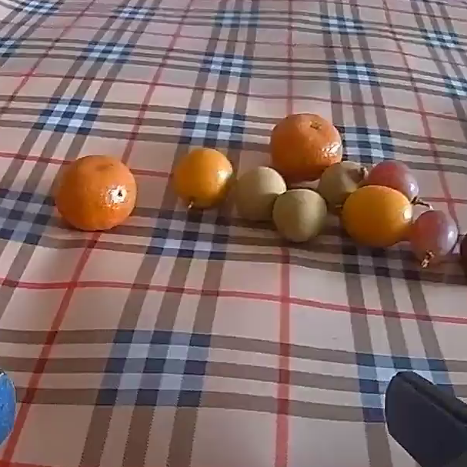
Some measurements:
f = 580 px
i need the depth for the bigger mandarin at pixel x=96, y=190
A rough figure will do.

approx. 287 millimeters

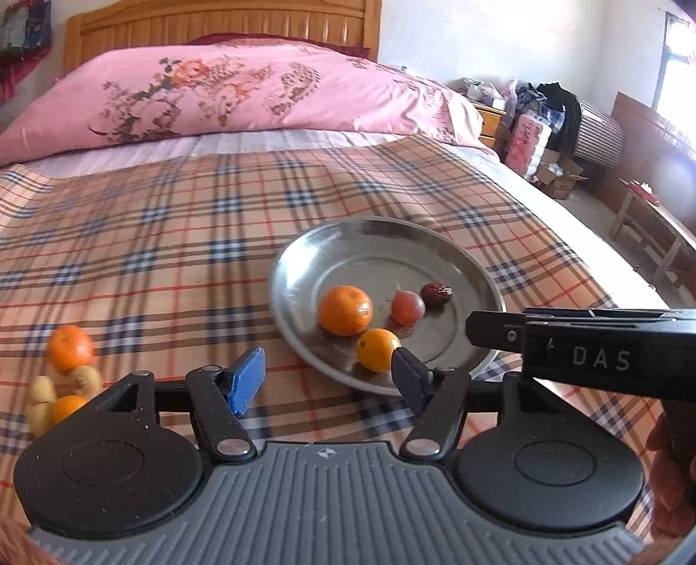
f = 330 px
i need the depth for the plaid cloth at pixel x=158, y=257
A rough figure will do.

approx. 308 millimeters

